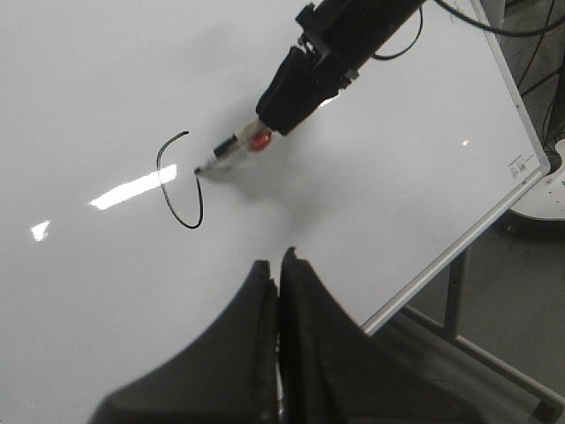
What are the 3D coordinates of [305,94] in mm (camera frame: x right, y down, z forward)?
(19, -87, 382)

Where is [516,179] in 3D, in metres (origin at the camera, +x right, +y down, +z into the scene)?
(0.368, -0.020, 0.687)

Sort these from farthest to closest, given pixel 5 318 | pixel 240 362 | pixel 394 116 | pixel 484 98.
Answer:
pixel 484 98 > pixel 394 116 > pixel 5 318 > pixel 240 362

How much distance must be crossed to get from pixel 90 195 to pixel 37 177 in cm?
4.3

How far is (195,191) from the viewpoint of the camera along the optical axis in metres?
0.433

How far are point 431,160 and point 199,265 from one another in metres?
0.355

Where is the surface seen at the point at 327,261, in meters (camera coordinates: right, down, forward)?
(0.050, 0.079, 0.494)

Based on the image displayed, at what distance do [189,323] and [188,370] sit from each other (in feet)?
1.189

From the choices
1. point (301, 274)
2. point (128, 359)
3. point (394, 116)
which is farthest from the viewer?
point (394, 116)

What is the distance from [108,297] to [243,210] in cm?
15.1

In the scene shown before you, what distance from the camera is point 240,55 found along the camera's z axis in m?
0.484

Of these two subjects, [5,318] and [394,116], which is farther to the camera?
[394,116]

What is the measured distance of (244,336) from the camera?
0.080 metres

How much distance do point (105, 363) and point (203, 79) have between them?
0.285 meters

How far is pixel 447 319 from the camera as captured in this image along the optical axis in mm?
1130

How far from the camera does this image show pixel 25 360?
34.2cm

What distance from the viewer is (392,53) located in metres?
0.601

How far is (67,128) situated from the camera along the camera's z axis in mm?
386

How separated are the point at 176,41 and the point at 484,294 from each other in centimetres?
122.9

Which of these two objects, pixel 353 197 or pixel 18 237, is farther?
pixel 353 197

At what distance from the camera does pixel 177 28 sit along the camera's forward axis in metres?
0.452

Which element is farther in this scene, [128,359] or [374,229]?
[374,229]

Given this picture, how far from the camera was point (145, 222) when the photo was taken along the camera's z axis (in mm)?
405
